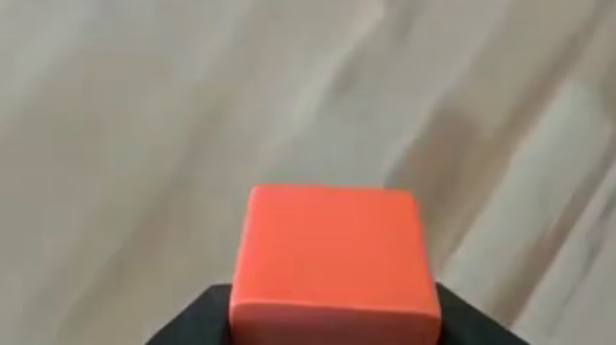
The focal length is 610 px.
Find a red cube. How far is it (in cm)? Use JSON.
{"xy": [335, 308], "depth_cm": 8.6}
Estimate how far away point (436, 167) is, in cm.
26.2
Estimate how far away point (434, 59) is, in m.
0.26
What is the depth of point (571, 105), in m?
0.28
